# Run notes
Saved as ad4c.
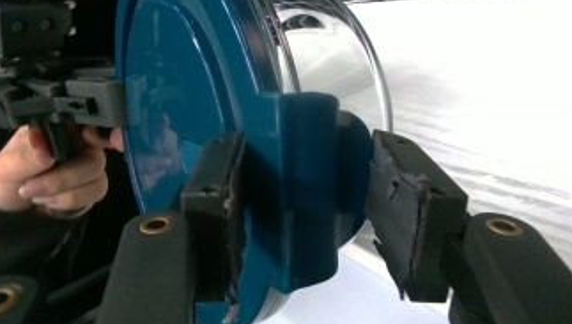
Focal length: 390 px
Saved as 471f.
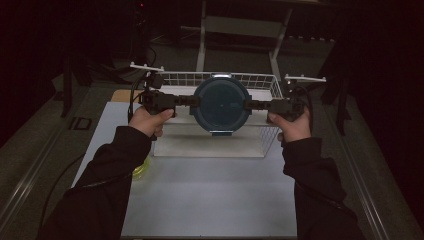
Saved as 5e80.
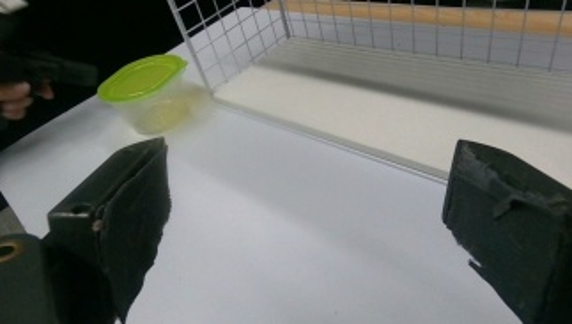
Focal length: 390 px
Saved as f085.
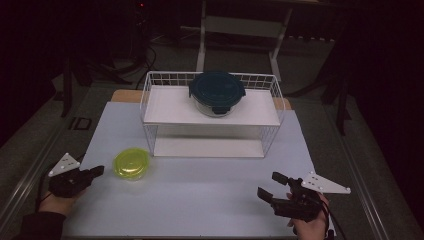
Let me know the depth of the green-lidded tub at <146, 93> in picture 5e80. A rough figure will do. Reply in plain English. About 0.41 metres.
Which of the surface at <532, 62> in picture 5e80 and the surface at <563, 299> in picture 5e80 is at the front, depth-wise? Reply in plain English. The surface at <563, 299> in picture 5e80 is in front.
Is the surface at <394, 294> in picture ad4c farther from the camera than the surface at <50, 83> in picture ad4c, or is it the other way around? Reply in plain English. The surface at <394, 294> in picture ad4c is deeper.
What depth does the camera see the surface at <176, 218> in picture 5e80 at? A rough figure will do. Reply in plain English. 0.34 metres from the camera.
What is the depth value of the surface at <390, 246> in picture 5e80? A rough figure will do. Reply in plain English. Looks like 0.27 metres.
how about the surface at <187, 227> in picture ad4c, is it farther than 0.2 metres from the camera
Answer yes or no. no
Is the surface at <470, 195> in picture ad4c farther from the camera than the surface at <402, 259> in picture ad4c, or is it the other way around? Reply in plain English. The surface at <470, 195> in picture ad4c is farther.
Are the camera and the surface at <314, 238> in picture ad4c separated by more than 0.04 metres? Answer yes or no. yes
